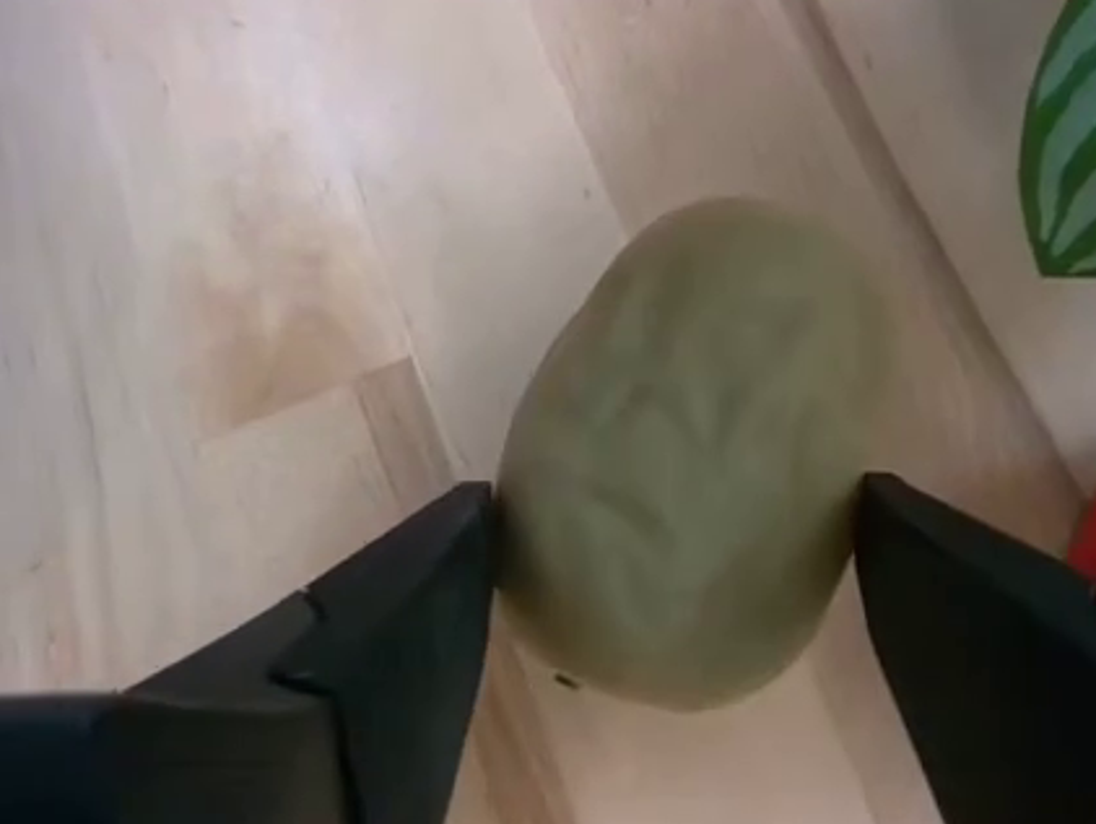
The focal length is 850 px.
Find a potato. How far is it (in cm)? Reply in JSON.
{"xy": [694, 427], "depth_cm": 10.2}
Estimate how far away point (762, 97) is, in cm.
15.5
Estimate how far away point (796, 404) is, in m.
0.103
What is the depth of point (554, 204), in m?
0.155
